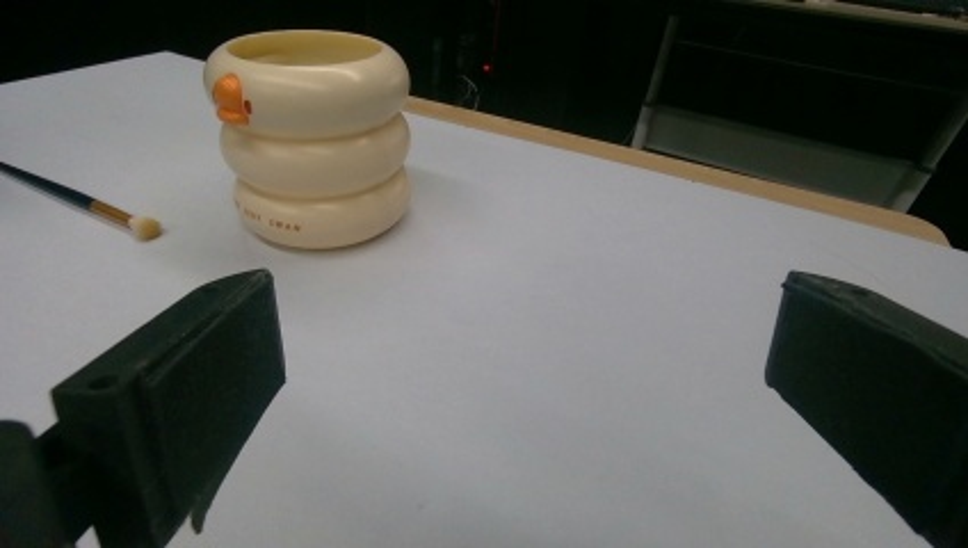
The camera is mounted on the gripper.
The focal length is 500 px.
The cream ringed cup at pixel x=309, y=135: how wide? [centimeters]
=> 10 centimeters.
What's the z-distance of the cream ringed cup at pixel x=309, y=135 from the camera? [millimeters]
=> 234 millimeters.
